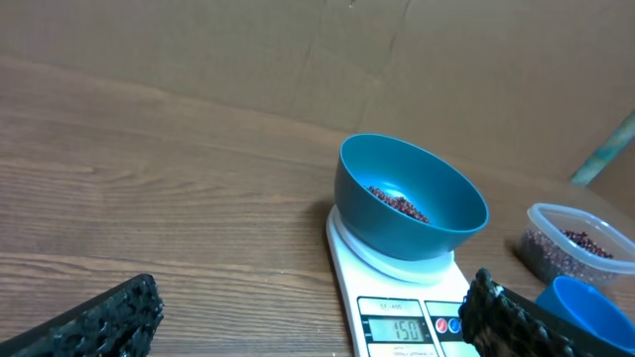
how far is the display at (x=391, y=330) from the camera along each axis (x right, y up, z backward)? give three numbers in centimeters.
[6.3, -13.1, -27.8]
